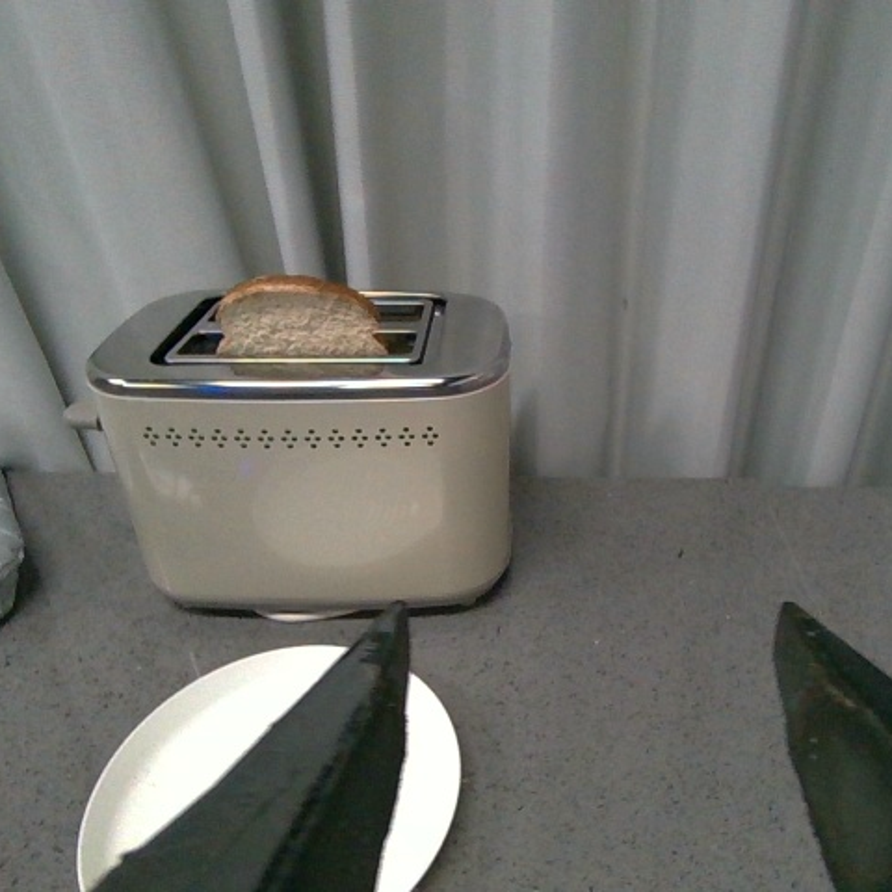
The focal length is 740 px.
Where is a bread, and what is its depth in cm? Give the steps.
Pixel: (275, 316)
Endpoints: (216, 316), (378, 316)
Size in the image = 378 - 216 = 162 px
Real size ~ 9.2 cm
Depth = focal length * real size / size in the image = 740 * 9.2 / 162 = 42.0 cm
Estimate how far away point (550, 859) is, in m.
0.362
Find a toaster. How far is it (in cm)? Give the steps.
Pixel: (296, 484)
Endpoints: (112, 453), (508, 453)
Size in the image = 508 - 112 = 396 px
Real size ~ 23.8 cm
Depth = focal length * real size / size in the image = 740 * 23.8 / 396 = 44.5 cm
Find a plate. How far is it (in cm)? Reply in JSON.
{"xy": [196, 734], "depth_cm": 41.9}
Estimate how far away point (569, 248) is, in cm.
59.2
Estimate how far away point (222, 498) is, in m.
0.447
